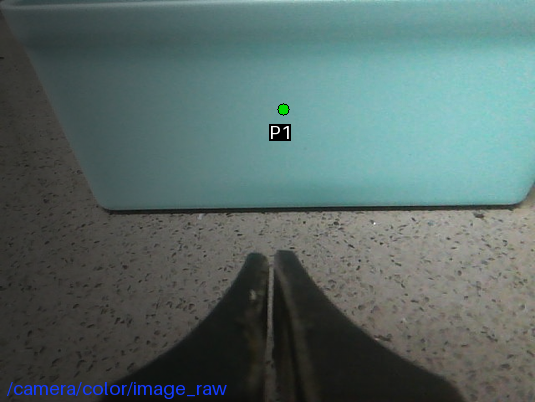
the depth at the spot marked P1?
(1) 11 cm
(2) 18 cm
2
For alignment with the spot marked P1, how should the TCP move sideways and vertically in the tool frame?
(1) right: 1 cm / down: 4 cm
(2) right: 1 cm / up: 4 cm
2
